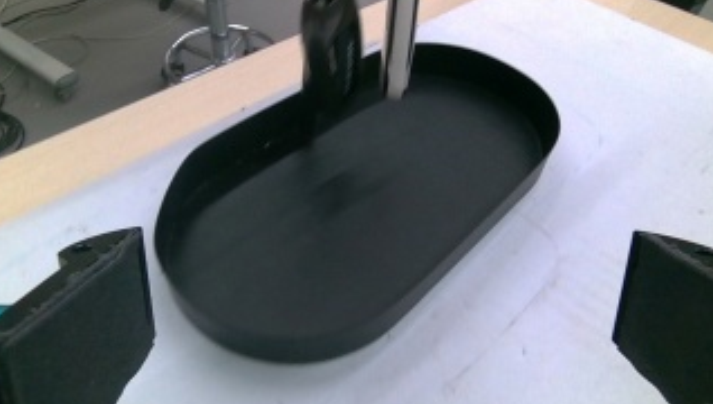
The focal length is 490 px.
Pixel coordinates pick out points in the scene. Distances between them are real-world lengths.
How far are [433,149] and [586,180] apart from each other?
0.353 feet

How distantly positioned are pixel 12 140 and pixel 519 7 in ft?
4.101

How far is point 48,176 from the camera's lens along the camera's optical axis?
33.2 centimetres

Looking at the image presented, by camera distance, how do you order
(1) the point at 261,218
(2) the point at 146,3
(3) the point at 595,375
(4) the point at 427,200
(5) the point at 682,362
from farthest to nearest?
(2) the point at 146,3, (4) the point at 427,200, (1) the point at 261,218, (3) the point at 595,375, (5) the point at 682,362

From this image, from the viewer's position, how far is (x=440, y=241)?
29.8 cm

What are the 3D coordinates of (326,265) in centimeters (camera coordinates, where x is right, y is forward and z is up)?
(-1.8, 27.8, -3.7)

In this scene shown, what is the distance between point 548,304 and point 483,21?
31.8cm

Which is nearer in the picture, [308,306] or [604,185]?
[308,306]

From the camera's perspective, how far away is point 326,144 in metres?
0.347

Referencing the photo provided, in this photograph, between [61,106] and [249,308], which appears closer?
[249,308]

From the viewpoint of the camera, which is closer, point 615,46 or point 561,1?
point 615,46

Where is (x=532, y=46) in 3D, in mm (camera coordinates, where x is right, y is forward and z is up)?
(163, 464, 144)

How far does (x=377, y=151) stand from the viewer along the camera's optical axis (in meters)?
0.347

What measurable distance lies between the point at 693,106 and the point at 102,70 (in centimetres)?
148.6

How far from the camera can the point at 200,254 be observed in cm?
27.5

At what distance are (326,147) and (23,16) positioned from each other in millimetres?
1763

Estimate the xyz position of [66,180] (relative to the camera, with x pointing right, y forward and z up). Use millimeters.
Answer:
(-203, 330, 15)

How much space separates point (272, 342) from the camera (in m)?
0.219

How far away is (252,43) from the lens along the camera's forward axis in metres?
1.446

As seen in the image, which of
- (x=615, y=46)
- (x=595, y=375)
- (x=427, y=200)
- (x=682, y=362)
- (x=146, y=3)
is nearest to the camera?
(x=682, y=362)

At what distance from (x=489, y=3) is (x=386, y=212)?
317 mm

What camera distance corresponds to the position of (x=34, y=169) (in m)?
0.336

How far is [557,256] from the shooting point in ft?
0.978
